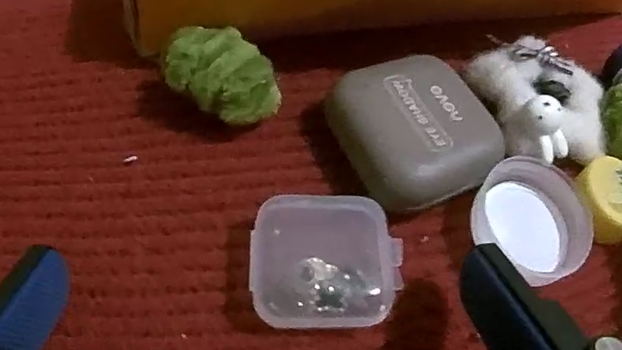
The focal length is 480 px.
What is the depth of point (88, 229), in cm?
12.5
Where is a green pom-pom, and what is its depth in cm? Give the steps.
Position in the image: (220, 74)
Edges: (170, 35), (277, 110)
Size in the image = √((277 - 170)² + (110 - 35)²) = 131 px
Physical size ≈ 3.9 cm
Distance from the camera = focal length × physical size / size in the image = 480 × 3.9 / 131 = 14.3 cm
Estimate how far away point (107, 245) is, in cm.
12.2
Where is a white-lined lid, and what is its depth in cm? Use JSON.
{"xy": [530, 230], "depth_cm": 12.6}
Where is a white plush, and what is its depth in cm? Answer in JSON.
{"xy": [534, 102], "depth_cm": 14.0}
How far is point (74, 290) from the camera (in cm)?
11.2
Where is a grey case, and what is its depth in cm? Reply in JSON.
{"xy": [414, 129], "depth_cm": 13.2}
